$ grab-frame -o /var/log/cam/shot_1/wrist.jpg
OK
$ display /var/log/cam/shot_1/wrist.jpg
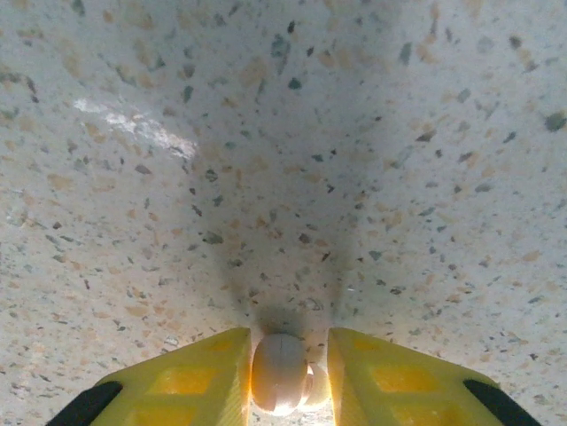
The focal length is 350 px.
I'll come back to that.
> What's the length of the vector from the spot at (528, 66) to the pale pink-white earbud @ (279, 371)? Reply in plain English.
The direct distance between the spot at (528, 66) and the pale pink-white earbud @ (279, 371) works out to 8.2 cm.
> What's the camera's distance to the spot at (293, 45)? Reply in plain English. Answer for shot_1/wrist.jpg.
The range from the camera to the spot at (293, 45) is 5.7 cm.
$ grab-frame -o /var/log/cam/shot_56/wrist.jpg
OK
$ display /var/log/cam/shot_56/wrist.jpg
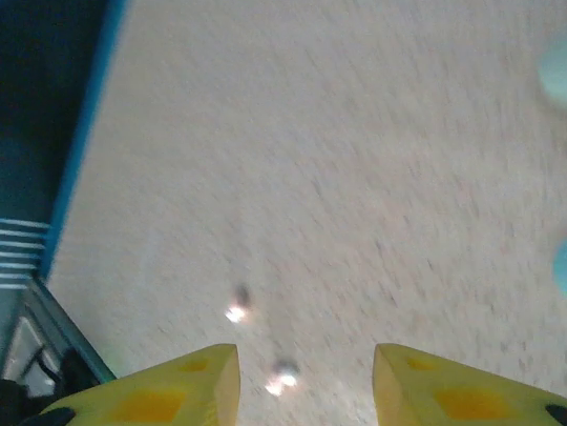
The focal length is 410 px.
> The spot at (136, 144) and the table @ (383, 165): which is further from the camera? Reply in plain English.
Measured from the camera, the farther of the spot at (136, 144) and the table @ (383, 165) is the spot at (136, 144).
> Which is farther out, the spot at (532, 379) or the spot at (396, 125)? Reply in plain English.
Given the spot at (532, 379) and the spot at (396, 125), the farther one from the lens is the spot at (396, 125).
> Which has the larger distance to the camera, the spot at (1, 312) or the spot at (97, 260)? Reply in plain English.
Of the pair the spot at (1, 312) and the spot at (97, 260), the one farther out is the spot at (1, 312).
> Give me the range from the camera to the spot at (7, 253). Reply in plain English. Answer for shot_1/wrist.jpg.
The camera's distance to the spot at (7, 253) comes out to 8.2 cm.
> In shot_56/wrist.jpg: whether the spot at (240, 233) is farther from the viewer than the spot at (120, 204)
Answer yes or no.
no
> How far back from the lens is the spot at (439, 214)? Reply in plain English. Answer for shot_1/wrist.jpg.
The distance between the lens and the spot at (439, 214) is 7.2 cm.
